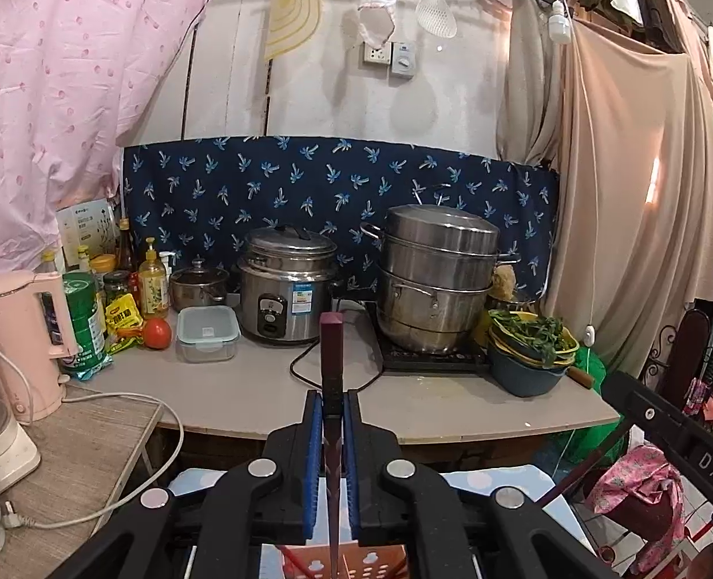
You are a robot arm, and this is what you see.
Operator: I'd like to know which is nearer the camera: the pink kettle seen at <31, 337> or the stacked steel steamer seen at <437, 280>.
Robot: the pink kettle
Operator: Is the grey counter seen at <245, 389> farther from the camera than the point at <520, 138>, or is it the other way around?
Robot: the point at <520, 138>
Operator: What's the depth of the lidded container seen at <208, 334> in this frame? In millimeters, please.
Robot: 728mm
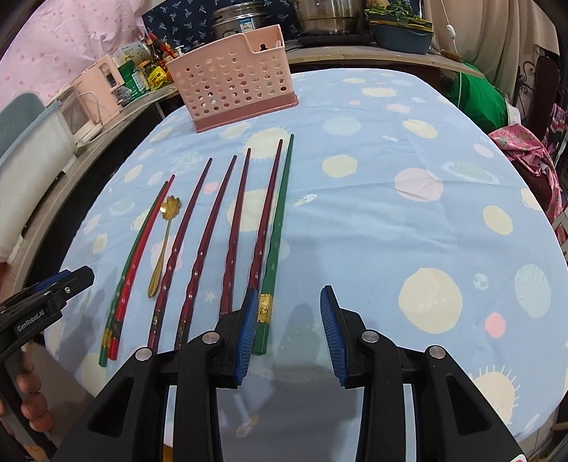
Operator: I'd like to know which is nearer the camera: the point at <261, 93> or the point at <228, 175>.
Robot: the point at <228, 175>
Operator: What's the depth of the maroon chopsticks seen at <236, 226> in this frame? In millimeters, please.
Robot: 193mm
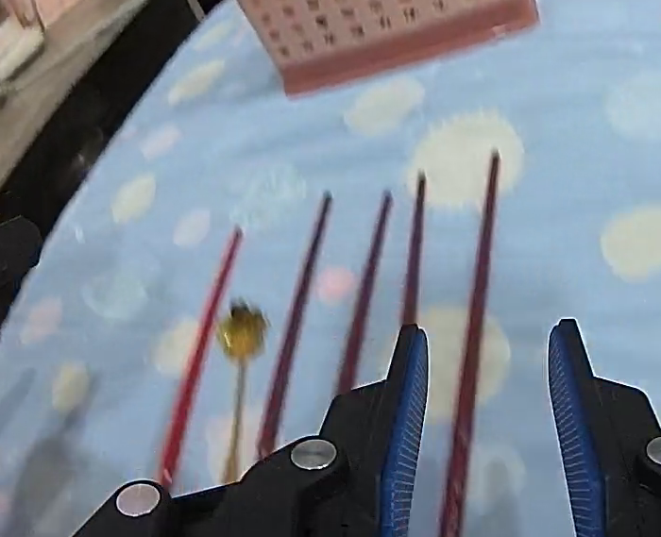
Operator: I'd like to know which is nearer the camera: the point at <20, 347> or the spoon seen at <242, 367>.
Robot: the spoon seen at <242, 367>
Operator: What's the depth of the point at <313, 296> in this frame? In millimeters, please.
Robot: 279mm
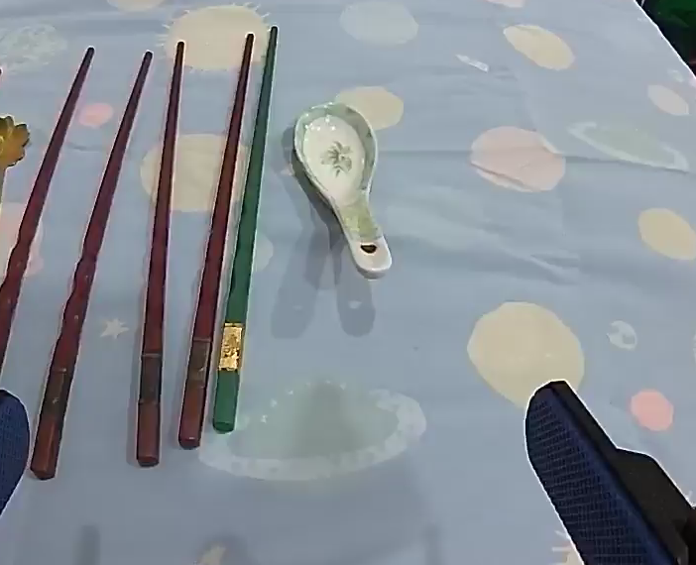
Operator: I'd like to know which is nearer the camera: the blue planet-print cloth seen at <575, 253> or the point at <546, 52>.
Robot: the blue planet-print cloth seen at <575, 253>
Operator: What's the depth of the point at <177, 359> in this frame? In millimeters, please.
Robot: 214mm
